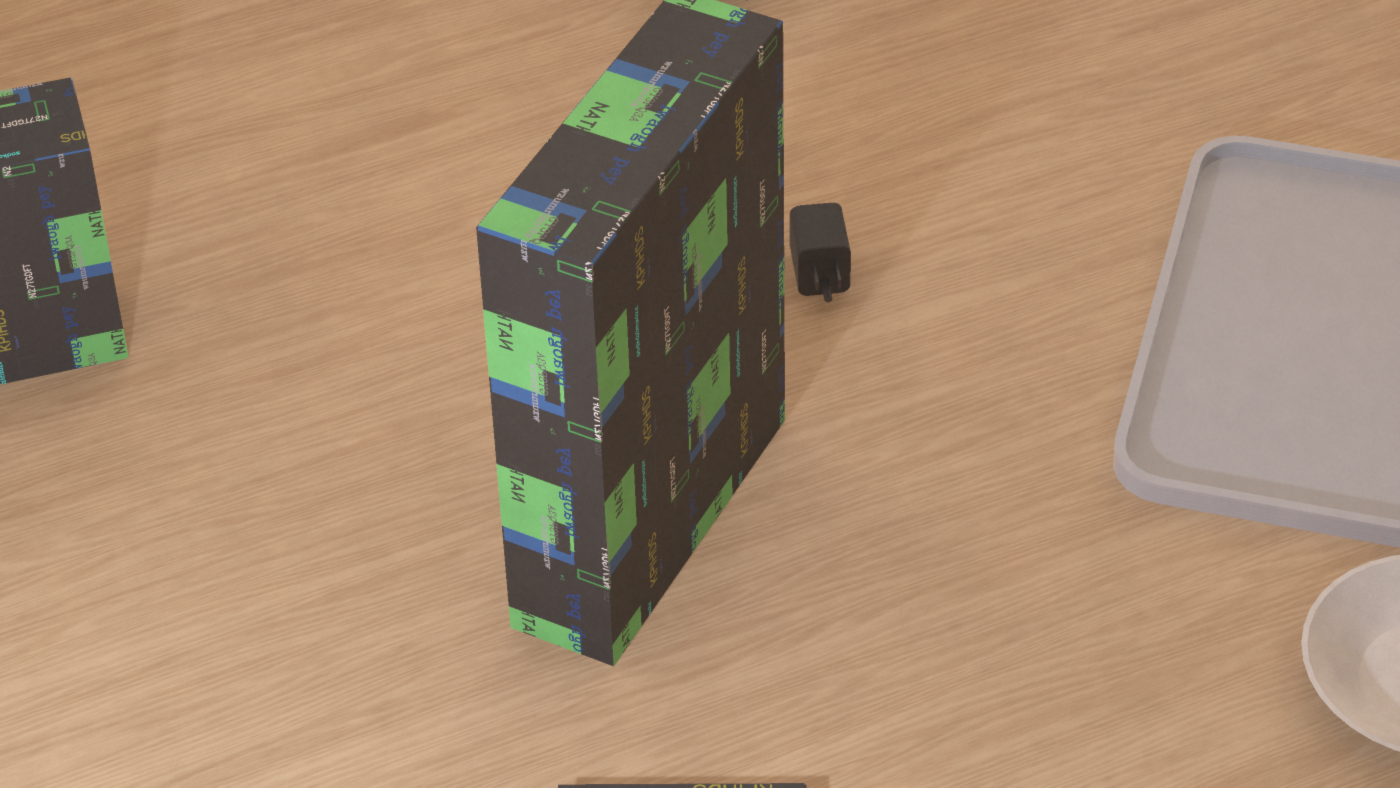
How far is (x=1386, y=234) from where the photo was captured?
6.745 ft

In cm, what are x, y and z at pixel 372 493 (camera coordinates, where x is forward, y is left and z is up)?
(192.7, 17.8, -5.4)

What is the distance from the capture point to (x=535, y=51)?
219.7cm

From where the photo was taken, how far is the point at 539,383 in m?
1.712

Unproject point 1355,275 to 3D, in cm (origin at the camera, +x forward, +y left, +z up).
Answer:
(203.1, -37.5, 6.8)

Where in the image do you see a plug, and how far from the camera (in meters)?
(820, 249), 2.008 meters

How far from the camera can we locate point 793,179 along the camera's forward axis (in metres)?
2.106

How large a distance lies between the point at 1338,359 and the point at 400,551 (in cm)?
53.4

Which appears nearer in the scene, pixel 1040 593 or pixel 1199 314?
pixel 1040 593

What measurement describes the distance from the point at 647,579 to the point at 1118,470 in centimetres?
27.1

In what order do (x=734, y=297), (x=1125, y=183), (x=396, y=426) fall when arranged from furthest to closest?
1. (x=1125, y=183)
2. (x=396, y=426)
3. (x=734, y=297)

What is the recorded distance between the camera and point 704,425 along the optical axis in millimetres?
1844

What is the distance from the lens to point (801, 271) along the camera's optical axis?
2.018 meters

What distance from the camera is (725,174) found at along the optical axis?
69.21 inches

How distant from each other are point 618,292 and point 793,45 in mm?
552

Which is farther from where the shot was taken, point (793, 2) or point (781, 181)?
point (793, 2)

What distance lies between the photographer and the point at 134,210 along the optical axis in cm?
209.8

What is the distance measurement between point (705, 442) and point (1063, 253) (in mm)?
308
